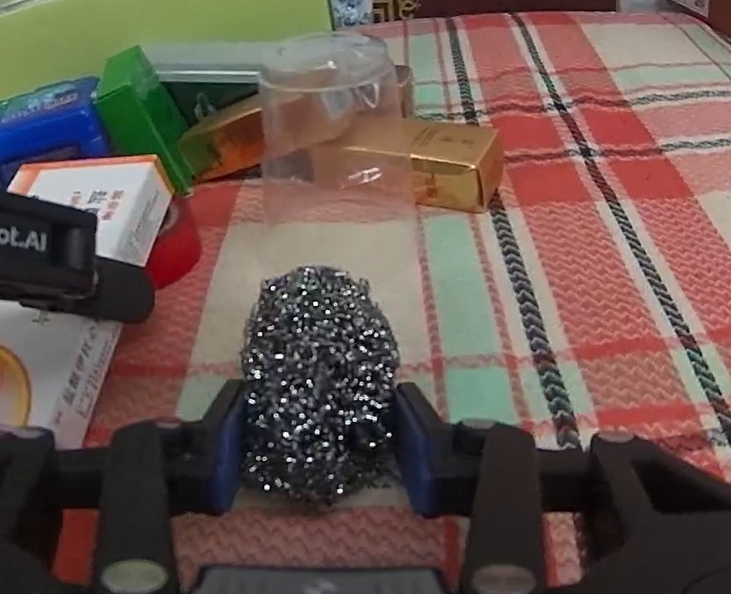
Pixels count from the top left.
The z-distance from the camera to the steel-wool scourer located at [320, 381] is 0.135 metres.
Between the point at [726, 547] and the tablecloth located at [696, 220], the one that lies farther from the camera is the tablecloth located at [696, 220].
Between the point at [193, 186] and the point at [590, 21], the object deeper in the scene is the point at [590, 21].
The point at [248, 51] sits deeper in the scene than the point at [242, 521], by 0.141 metres.
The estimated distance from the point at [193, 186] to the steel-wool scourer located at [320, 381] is 0.186 metres.
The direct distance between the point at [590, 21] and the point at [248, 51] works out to 0.261 metres.
